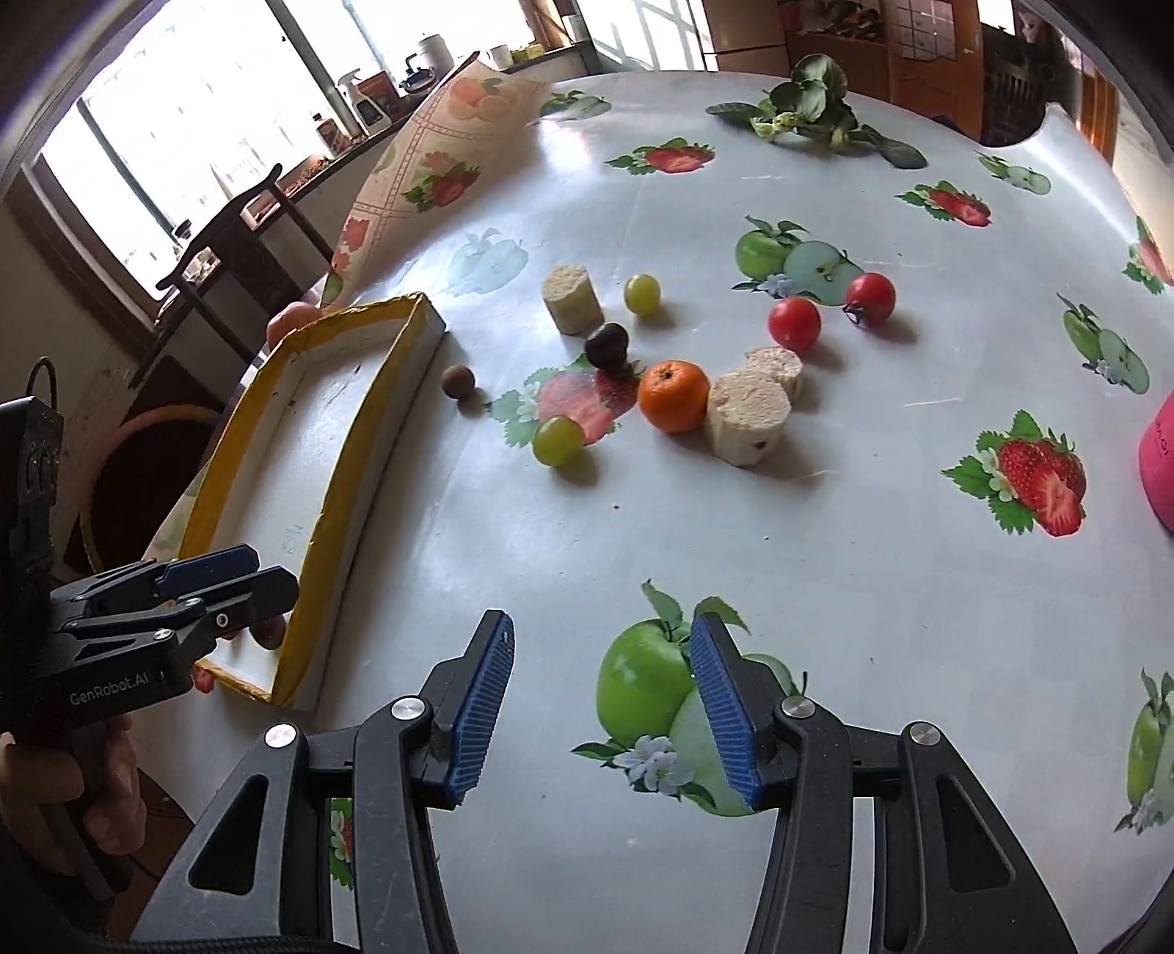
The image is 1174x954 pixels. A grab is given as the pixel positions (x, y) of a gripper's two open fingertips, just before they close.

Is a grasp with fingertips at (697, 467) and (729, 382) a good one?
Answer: Yes

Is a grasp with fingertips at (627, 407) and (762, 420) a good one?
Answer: No

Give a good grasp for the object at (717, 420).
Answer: [[666, 468], [712, 365]]

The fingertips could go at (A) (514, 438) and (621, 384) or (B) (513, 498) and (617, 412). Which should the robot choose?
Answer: B

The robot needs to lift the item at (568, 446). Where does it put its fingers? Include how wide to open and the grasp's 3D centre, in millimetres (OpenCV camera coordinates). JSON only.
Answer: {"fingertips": [[522, 476], [603, 427]], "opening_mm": 48, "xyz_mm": [-18, -27, 225]}

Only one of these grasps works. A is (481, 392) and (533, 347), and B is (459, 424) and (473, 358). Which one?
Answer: B

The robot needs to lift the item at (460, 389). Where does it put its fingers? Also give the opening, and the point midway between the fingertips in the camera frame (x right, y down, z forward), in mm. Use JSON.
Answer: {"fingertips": [[442, 413], [490, 365]], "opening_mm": 43, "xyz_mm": [-85, -73, 272]}

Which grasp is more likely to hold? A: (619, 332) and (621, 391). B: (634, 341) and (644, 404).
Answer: A

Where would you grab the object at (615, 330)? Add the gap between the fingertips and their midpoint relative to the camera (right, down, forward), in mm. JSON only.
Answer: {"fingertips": [[584, 364], [643, 354]], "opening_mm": 35, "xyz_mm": [8, -83, 248]}

